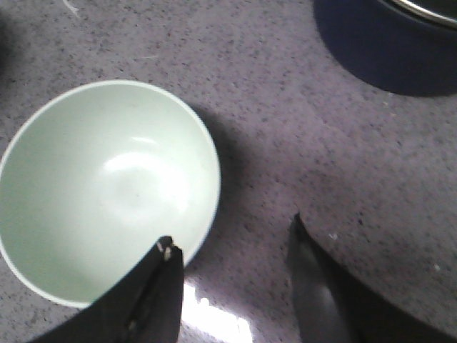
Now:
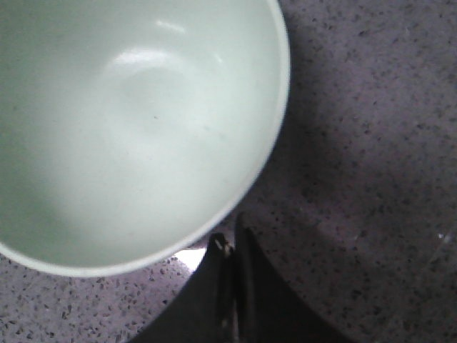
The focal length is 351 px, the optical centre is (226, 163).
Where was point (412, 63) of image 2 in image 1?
[296, 133]
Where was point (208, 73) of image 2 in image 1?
[170, 163]
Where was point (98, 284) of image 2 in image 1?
hidden
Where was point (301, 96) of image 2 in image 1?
[233, 165]
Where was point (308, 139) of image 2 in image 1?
[243, 192]
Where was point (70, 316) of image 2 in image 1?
out of view
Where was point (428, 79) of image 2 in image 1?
[307, 142]
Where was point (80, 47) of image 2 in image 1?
[83, 162]
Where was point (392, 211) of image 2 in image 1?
[301, 228]
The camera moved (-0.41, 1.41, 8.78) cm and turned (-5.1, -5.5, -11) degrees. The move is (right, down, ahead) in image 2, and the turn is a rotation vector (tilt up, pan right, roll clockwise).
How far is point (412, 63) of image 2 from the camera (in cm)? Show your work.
In image 1: (296, 133)
Lens distortion: small
With the camera's turn undone = (296, 133) rotated by (5.1, 5.5, 11) degrees = (340, 118)
Disparity in x = 340 - 412 = -72 px
Pixels from centre = 340 - 226 = 114 px
Depth = (focal length * move right - pixels from centre * move ahead) / disparity = (351 * (-0.41) - 114 * 8.78) / (-72) = (-143.91 - 1000.92) / (-72) = -1144.83 / (-72) = 15.9 cm
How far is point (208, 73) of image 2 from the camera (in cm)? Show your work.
In image 1: (170, 163)
Lens distortion: small
With the camera's turn undone = (170, 163) rotated by (5.1, 5.5, 11) degrees = (208, 125)
Disparity in y = 125 - 73 = 52 px
Pixels from centre = 125 - 163 = -38 px
Depth = (focal length * move down - pixels from centre * move ahead) / disparity = (351 * 1.41 - (-38) * 8.78) / 52 = (494.91 - (-333.64)) / 52 = 828.55 / 52 = 15.9 cm
